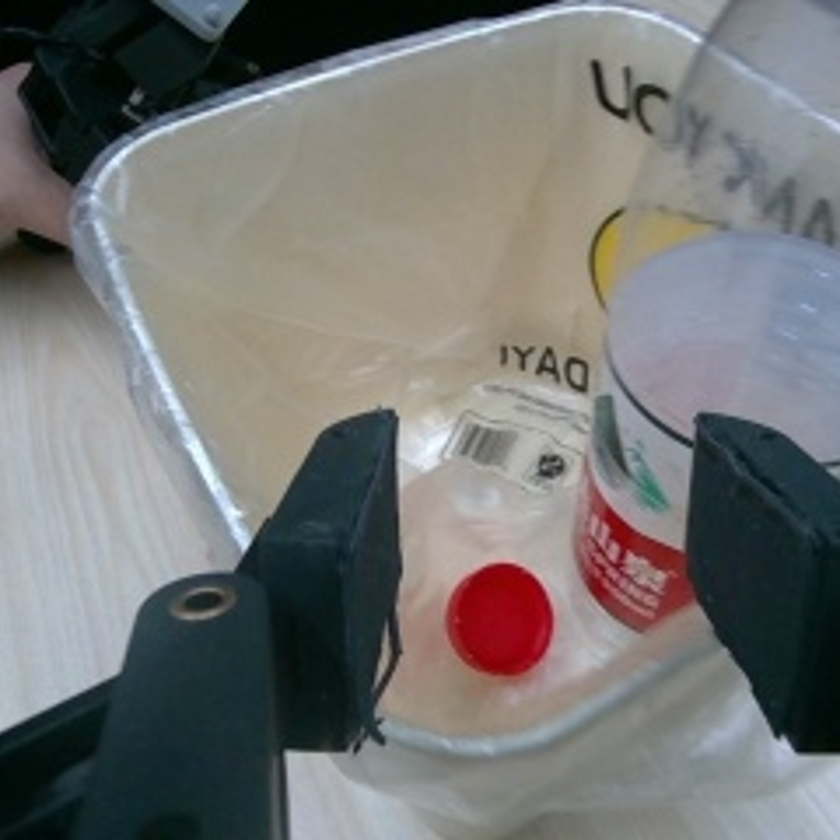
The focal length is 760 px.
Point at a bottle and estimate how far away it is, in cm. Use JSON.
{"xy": [806, 264], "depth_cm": 11.6}
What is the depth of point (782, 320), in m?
0.121
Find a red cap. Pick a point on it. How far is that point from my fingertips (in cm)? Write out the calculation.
Where the fingertips would meet: pixel (538, 463), depth: about 11.2 cm
Red cap: pixel (498, 617), depth: about 22.9 cm
Ahead = object depth - fingertip depth = 22.9 - 11.2 = 11.7 cm
Right of the fingertips: about -0.3 cm
Down from the fingertips: about 5.3 cm
Total distance = sqrt(ahead^2 + right^2 + down^2) = sqrt(11.7^2 + (-0.3)^2 + 5.3^2) = 12.8 cm
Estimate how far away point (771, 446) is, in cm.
8.9
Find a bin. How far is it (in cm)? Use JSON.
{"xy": [316, 264], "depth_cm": 21.9}
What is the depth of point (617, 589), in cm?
19.9
